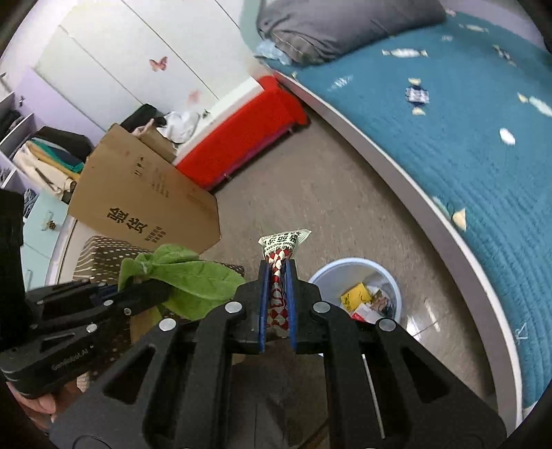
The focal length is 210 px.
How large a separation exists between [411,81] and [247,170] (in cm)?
108.6

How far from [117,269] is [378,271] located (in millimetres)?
495

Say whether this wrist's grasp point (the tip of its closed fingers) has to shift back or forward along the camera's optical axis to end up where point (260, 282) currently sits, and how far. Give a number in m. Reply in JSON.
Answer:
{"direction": "back", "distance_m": 0.030}

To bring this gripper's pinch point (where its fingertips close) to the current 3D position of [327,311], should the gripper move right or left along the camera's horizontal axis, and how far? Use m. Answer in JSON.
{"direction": "right", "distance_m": 0.019}

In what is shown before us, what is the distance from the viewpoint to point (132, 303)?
103mm

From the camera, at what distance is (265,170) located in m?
1.239

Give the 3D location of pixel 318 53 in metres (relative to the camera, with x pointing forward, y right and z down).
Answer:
(0.615, 0.151, -0.592)

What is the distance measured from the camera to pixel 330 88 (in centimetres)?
57.0

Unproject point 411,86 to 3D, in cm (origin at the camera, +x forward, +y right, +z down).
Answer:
(39.9, 34.7, -32.7)

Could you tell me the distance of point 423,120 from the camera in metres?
0.342

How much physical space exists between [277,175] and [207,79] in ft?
2.632

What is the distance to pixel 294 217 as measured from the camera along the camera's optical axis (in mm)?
971

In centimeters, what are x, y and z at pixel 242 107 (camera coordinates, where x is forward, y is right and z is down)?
(104.1, -18.8, -56.9)

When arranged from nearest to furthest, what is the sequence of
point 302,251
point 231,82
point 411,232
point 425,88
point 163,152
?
point 425,88, point 411,232, point 302,251, point 163,152, point 231,82

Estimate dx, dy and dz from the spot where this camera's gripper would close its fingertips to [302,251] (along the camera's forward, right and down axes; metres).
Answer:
(0.738, 0.100, 0.121)

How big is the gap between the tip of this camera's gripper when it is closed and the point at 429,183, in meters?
0.319

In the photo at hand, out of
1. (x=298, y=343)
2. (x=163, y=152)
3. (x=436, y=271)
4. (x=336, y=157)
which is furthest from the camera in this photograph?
(x=163, y=152)

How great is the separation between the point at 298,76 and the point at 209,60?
28.56 inches

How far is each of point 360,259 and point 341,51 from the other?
73.6cm

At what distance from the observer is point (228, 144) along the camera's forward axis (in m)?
1.156

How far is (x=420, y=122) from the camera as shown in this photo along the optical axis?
343 mm

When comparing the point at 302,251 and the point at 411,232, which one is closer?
the point at 411,232

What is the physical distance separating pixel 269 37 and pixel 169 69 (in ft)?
2.141

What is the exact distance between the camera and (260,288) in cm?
9.4

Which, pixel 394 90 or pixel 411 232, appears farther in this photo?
pixel 411 232

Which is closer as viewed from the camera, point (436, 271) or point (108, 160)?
point (436, 271)

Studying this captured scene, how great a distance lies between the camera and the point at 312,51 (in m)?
0.610
